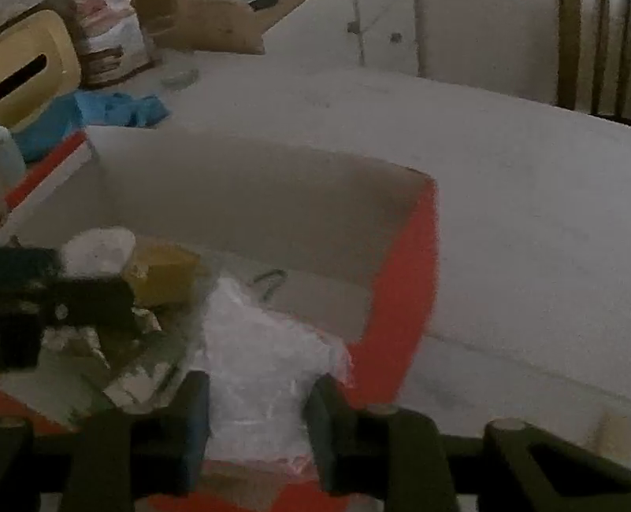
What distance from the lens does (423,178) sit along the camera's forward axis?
1.057 ft

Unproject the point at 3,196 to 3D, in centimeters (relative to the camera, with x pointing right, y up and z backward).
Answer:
(-24.0, 4.6, -40.7)

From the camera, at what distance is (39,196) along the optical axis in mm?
392

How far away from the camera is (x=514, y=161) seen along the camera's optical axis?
48.9cm

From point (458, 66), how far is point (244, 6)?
71.4cm

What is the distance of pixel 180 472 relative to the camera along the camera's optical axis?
0.289ft

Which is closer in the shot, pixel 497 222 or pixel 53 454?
pixel 53 454

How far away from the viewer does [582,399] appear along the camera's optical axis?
1.071ft

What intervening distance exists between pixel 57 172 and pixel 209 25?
1.309 feet

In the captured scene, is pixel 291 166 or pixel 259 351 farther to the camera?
pixel 291 166

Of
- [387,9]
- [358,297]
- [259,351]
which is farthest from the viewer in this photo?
[387,9]

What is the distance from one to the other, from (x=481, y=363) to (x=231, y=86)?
0.45 meters

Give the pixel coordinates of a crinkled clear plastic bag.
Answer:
(259,349)

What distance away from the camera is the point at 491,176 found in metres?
0.48

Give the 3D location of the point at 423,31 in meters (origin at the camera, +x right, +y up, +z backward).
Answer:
(0.248, 0.499, -1.230)

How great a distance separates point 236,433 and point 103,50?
2.195 feet

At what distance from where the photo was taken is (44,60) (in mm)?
614

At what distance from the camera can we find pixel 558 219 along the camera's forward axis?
0.43 metres
